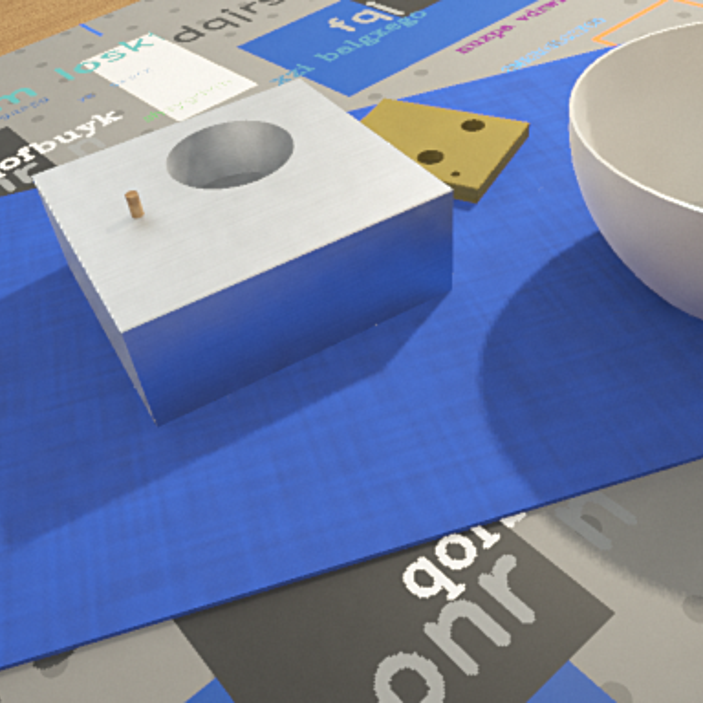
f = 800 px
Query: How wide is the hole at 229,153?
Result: roughly 5.3 centimeters
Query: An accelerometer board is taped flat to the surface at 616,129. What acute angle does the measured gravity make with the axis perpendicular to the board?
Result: roughly 66 degrees
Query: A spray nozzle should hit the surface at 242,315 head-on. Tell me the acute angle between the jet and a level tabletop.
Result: roughly 0 degrees
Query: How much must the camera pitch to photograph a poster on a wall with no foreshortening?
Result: roughly 44 degrees
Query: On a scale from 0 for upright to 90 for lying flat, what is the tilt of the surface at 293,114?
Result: roughly 90 degrees
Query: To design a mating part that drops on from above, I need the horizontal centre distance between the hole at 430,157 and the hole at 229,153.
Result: roughly 9.7 centimeters
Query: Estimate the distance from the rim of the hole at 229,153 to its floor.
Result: roughly 2.6 centimeters
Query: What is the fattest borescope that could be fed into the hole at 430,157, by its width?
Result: roughly 1.3 centimeters
